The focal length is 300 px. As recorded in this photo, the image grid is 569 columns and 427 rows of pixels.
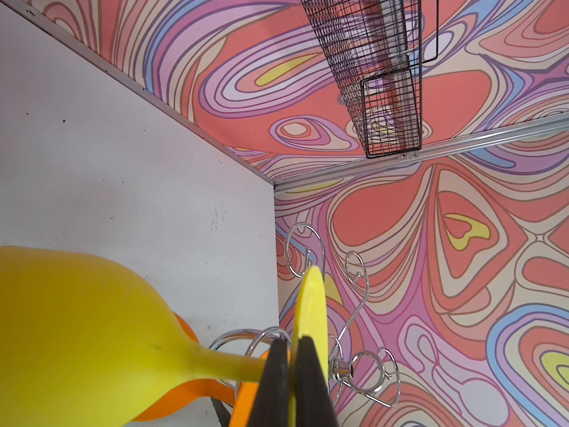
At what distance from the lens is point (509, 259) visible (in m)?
0.75

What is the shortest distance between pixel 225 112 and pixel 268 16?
0.25 metres

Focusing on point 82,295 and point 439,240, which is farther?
point 439,240

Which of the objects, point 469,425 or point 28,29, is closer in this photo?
point 28,29

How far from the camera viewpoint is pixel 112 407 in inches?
4.80

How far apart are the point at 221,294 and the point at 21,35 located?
533mm

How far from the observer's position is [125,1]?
41.7 cm

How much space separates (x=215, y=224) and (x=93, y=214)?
284 mm

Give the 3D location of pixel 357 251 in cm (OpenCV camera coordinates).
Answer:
(21.7, 10.1, 91.7)

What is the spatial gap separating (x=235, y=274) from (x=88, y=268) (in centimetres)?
61.7

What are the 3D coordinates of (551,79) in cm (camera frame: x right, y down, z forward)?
(57.9, -27.4, 63.8)

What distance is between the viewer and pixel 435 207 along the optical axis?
847 millimetres

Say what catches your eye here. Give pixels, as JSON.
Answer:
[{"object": "yellow wine glass", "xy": [26, 352]}]

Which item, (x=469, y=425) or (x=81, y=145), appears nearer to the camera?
(x=81, y=145)

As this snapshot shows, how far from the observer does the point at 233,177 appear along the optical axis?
31.22 inches

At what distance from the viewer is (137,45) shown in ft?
1.60

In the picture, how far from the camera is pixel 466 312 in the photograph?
766mm

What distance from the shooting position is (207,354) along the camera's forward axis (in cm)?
13.2
